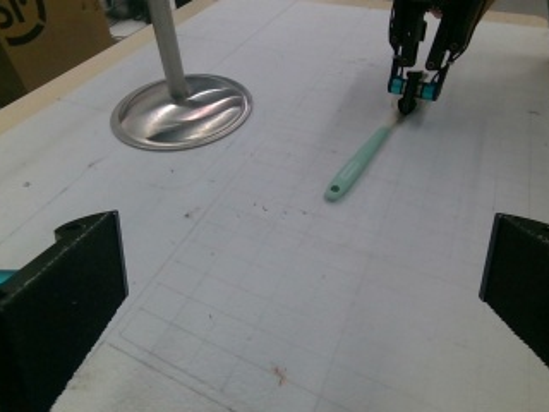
At what distance from the camera does the spatula at x=357, y=162 appear? (Unit: centimetres) Return JSON.
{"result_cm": 31.2}
Farther one, pixel x=66, y=359 or pixel x=441, y=110? Return JSON.
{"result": "pixel x=441, y=110"}
How far is pixel x=400, y=256 away from the spatula at x=357, y=162? (Unit: centimetres) Return JSON.
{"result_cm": 9.4}
Check: pixel x=57, y=35 nearer than 110 cm to camera? Return JSON.
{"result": false}
What's the camera depth reading for pixel x=158, y=181? (Unit: centimetres) Return JSON.
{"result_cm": 31.4}
what is the distance from camera to pixel x=205, y=107 minus the distance to pixel x=400, y=256
(Unit: centimetres) Return JSON.
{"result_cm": 13.1}
